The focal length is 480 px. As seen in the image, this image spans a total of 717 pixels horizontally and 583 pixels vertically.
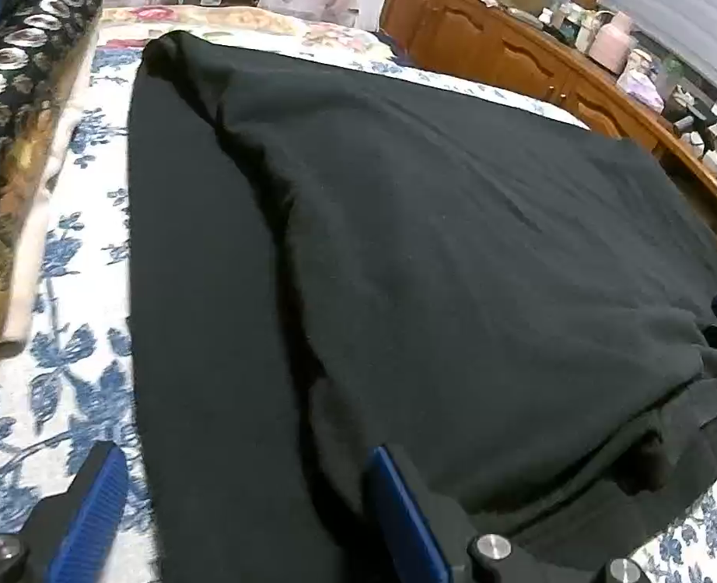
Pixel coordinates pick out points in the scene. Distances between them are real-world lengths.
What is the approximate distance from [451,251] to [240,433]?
0.118 metres

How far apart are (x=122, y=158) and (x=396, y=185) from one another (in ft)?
0.408

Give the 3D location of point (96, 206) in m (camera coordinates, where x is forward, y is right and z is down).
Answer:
(0.165, -0.101, -0.035)

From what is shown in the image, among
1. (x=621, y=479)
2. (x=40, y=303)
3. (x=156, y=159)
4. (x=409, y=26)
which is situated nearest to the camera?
(x=40, y=303)

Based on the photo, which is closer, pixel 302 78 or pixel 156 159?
pixel 156 159

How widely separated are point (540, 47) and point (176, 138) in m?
1.620

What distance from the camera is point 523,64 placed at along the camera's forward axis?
4.924 ft

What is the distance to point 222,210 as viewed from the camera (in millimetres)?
179

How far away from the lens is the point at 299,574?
103 millimetres

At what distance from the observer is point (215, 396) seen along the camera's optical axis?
128mm

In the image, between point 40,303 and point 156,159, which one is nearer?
point 40,303

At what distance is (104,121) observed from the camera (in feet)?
0.683

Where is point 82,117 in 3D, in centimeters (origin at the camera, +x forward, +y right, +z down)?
(20.6, -13.7, -9.5)

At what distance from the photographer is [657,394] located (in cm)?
17.0

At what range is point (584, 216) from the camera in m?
0.311

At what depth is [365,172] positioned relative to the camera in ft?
0.702

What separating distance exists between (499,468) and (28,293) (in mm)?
155

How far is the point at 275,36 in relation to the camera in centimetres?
116.9

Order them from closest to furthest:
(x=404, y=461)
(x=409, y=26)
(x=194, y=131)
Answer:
(x=404, y=461) < (x=194, y=131) < (x=409, y=26)

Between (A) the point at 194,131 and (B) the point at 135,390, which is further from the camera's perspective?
(A) the point at 194,131

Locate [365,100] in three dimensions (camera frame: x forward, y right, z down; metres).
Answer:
(0.266, 0.008, -0.111)

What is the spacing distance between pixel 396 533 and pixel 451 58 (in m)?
2.035

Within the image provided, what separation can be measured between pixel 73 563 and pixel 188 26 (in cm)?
131.1
